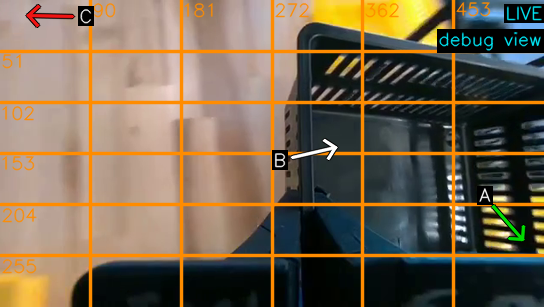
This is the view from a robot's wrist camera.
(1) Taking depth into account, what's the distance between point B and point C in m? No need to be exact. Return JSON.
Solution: {"estimate_m": 0.34}
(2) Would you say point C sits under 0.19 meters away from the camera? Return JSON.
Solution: {"estimate": false}
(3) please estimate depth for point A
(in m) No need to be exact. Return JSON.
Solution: {"estimate_m": 0.18}
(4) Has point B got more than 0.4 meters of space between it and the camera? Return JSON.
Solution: {"estimate": false}
